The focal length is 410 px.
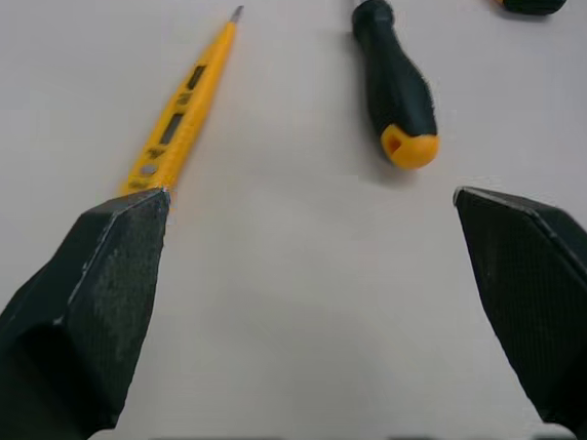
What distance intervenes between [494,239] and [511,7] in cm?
20.0

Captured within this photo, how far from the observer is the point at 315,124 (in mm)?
185

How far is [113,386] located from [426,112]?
0.15m

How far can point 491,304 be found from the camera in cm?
8.2

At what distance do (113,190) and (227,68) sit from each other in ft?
0.27

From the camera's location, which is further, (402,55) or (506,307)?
(402,55)

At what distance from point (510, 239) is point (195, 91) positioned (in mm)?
150

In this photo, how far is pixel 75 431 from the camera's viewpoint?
0.205 ft

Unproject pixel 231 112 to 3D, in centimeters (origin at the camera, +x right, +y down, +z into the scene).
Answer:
(-2.9, -5.0, 18.6)

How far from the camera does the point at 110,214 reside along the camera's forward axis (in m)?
0.07

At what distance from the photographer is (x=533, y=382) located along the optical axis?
69mm

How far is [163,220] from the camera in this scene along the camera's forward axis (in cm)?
9.6

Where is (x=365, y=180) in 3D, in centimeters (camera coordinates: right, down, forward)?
(3.1, -1.7, 17.2)

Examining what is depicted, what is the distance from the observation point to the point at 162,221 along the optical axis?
0.310ft

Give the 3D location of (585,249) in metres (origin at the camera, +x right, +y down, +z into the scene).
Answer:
(0.046, 0.005, 0.062)

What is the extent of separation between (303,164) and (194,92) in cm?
6.0

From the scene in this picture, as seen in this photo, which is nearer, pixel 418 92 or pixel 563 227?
pixel 563 227

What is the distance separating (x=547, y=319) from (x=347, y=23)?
19.2 centimetres

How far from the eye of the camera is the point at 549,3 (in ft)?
0.71

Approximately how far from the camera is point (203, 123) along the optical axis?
0.599ft
